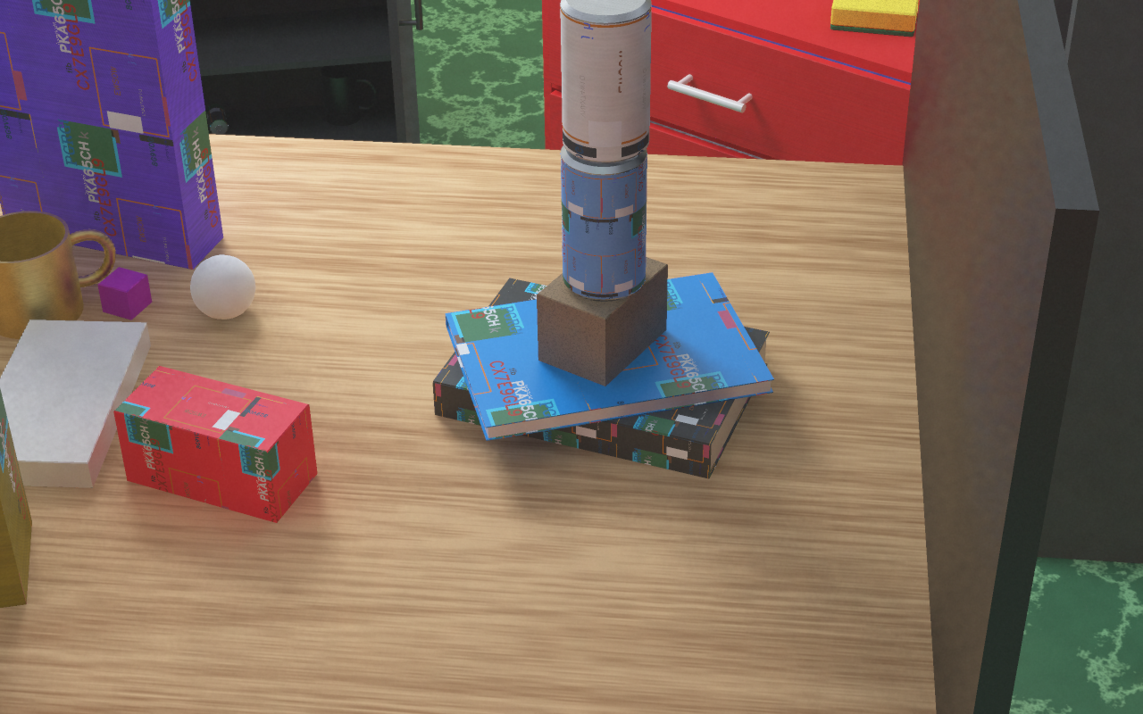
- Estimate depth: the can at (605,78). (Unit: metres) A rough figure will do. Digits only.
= 1.4
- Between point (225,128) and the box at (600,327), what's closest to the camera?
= box at (600,327)
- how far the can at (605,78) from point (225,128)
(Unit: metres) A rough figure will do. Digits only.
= 2.1
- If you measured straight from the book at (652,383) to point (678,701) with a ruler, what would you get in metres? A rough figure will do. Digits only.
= 0.3
